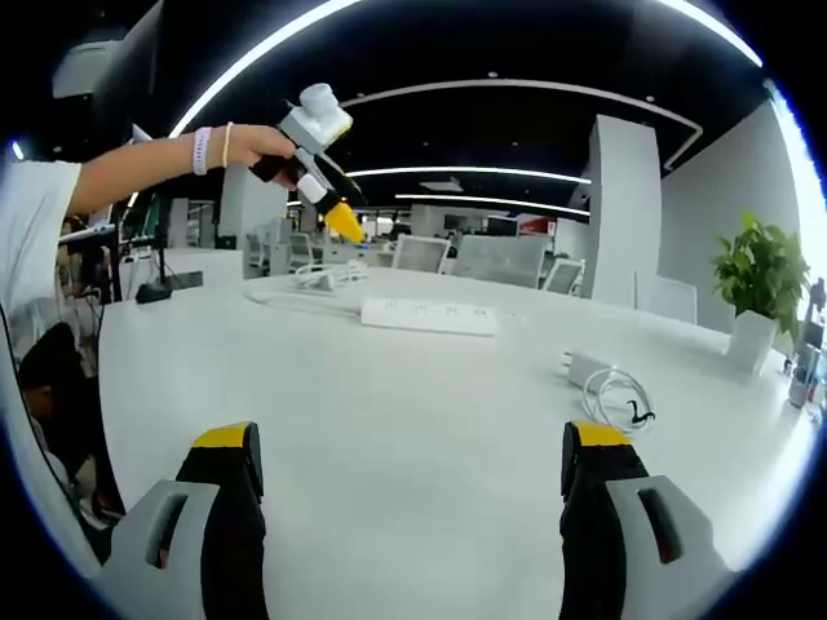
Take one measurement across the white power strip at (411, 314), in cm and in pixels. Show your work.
Actual size ≈ 19.7 cm
Opposite edges: (362, 310), (496, 322)
Size in the image = sqrt((496 - 362)^2 + (322 - 310)^2) = 135 px
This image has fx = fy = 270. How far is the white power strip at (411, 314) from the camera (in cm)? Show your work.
Distance = focal length * actual size / size in the image = 270 * 19.7 / 135 = 39.4 cm
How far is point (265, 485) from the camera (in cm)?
10.7
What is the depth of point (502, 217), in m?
4.59
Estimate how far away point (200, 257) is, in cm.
158.5
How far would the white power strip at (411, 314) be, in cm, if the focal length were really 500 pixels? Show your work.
Distance = focal length * actual size / size in the image = 500 * 19.7 / 135 = 73.0 cm
